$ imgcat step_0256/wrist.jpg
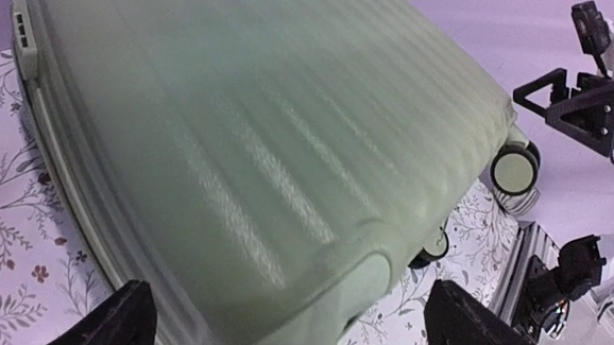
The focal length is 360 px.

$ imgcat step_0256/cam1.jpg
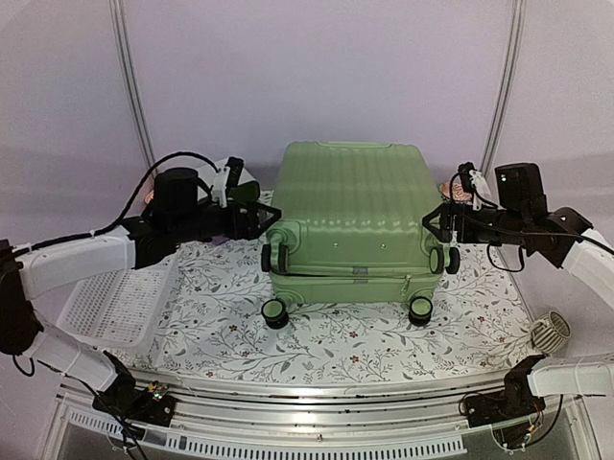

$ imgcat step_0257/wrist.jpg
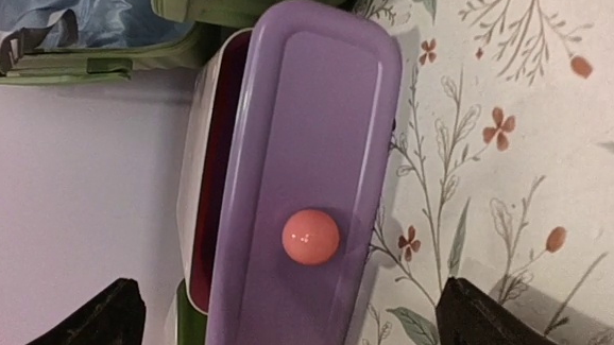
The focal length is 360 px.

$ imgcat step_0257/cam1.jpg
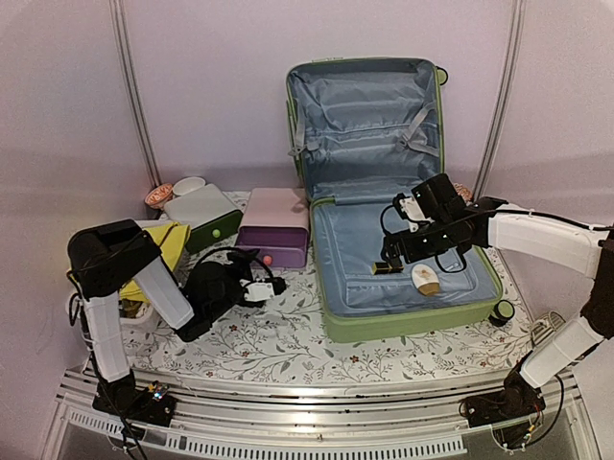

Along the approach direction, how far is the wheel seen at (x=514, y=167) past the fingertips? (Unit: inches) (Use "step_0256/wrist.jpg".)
8.5 in
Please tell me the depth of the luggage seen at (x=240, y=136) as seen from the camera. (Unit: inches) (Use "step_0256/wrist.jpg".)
5.9 in
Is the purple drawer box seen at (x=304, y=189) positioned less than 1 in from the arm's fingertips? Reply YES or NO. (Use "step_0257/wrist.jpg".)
NO
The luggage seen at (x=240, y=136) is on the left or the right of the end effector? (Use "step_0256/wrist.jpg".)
left
